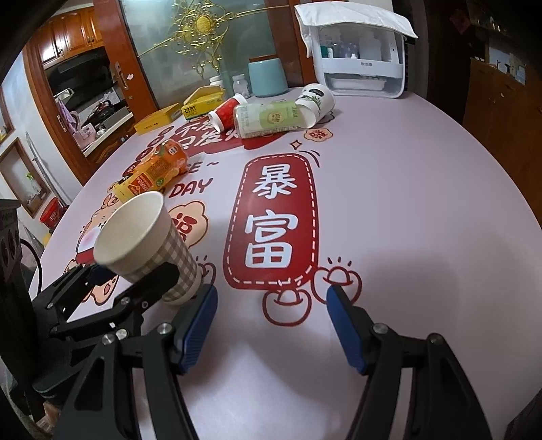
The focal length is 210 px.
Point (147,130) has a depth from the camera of sixty centimetres.
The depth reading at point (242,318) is sixteen centimetres.
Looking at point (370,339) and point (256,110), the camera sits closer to point (370,339).
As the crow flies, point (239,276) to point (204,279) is four centimetres.
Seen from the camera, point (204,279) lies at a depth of nineteen centimetres.
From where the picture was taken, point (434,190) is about twenty centimetres away.
